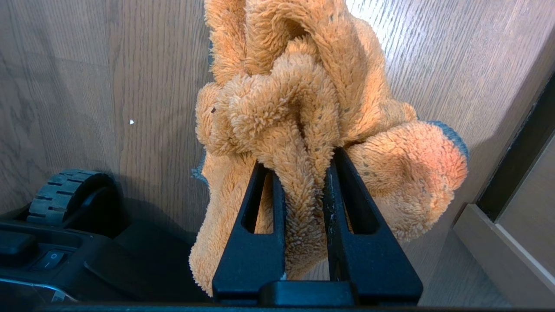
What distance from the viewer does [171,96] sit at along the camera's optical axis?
0.39 metres

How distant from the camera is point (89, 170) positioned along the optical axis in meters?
0.45

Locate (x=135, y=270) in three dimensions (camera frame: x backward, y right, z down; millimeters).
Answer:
(-343, -177, 141)

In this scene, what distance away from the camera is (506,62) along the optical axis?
33.5 centimetres

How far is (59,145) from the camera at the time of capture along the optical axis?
1.439 feet

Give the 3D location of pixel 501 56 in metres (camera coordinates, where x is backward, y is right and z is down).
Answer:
(-0.333, 0.269, -0.121)

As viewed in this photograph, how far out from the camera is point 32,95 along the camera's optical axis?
0.41 m

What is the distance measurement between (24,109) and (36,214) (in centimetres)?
18.0

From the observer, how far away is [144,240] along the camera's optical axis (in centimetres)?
42.7

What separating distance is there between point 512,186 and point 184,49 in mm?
460

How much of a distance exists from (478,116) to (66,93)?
57.4cm

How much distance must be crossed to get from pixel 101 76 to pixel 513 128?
56.3cm

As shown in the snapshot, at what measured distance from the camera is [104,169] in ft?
1.47

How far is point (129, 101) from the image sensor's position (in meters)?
0.40

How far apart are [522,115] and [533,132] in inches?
1.07

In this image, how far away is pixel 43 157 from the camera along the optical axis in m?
0.45

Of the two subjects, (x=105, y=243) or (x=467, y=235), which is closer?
(x=105, y=243)

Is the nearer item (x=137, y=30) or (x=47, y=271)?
(x=47, y=271)

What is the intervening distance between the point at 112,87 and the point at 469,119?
19.27 inches

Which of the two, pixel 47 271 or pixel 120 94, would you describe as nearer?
pixel 47 271

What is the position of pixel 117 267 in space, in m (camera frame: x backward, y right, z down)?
(-0.325, -0.190, 0.130)
